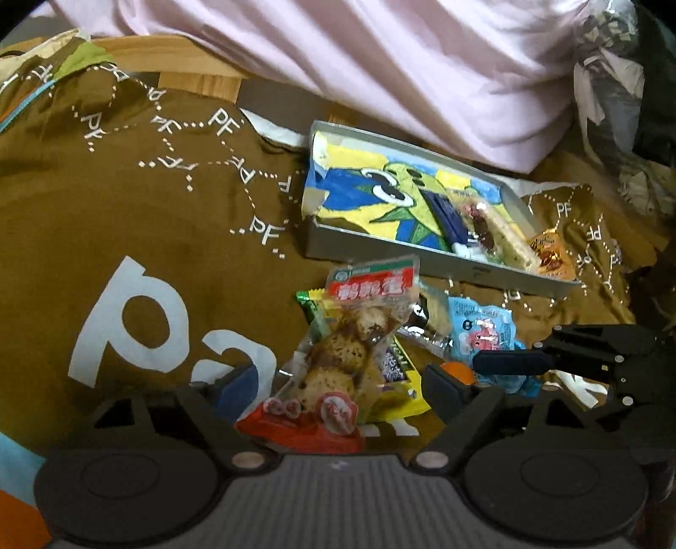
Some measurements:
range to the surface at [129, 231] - 0.138 metres
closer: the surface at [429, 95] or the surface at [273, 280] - the surface at [273, 280]
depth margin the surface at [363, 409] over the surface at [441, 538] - 0.106 metres
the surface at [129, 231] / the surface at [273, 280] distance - 0.104 metres
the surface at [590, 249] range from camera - 0.409 metres
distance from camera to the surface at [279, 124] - 0.413 metres
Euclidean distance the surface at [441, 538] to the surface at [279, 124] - 0.488 metres
